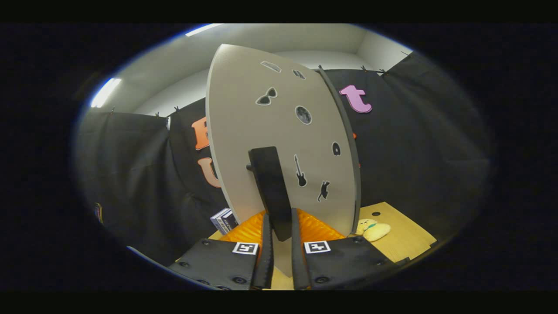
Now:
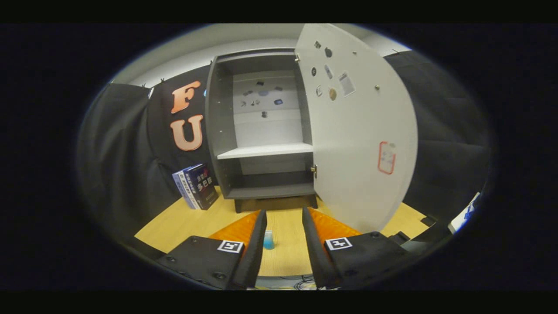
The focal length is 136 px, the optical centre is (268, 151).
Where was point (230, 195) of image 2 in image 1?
hidden
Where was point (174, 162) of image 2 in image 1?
[207, 197]
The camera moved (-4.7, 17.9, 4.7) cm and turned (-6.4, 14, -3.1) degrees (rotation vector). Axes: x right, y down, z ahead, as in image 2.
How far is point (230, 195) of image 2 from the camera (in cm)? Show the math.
In image 1: hidden, so can't triangulate
Depth by eye ≈ 57.5 cm
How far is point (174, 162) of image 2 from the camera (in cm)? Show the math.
In image 1: (207, 197)
Lens distortion: too large to triangulate
Depth by eye ≈ 94.2 cm
